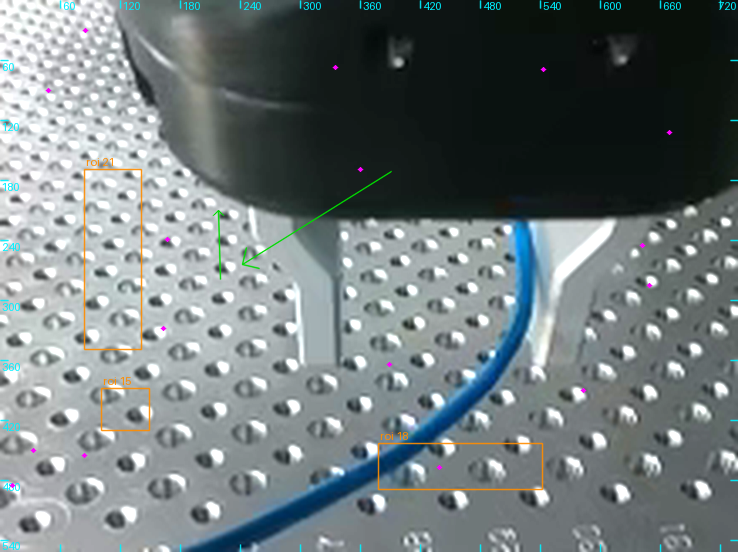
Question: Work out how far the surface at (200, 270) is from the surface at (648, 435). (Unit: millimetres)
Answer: 157

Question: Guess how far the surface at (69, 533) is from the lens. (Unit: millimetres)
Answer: 237

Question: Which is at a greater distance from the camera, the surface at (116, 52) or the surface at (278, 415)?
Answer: surface at (116, 52)

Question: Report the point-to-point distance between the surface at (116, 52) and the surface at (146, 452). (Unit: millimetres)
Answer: 337

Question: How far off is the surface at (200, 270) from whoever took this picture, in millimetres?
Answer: 345

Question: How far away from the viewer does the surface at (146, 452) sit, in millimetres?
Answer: 262

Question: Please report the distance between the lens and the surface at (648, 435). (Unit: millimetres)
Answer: 269

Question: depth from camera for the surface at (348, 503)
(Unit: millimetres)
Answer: 246

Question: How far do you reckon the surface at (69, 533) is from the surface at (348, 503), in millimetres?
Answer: 66

